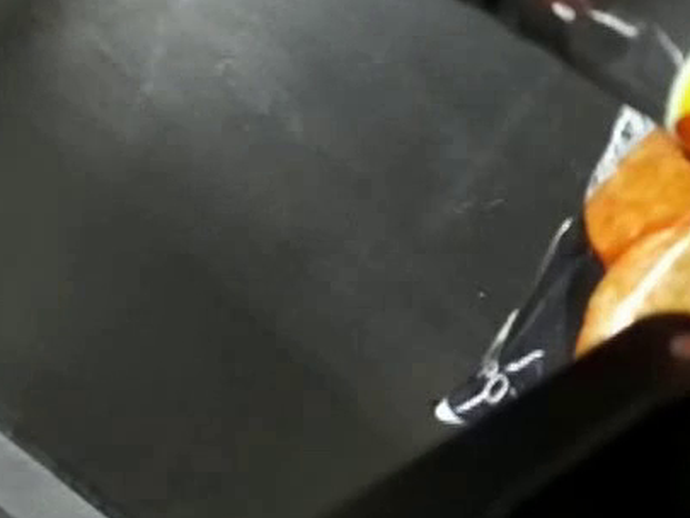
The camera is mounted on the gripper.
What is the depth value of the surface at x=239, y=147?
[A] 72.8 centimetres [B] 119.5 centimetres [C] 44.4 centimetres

[C] 44.4 centimetres

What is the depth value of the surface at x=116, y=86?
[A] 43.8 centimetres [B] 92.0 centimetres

[A] 43.8 centimetres

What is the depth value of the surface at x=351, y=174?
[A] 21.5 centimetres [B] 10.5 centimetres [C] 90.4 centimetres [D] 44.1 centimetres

[D] 44.1 centimetres

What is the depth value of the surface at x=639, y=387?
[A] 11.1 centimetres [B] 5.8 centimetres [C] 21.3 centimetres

[A] 11.1 centimetres

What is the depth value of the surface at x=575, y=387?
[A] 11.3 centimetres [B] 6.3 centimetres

[A] 11.3 centimetres

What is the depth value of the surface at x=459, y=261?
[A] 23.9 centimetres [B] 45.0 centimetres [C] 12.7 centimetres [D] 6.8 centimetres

[B] 45.0 centimetres

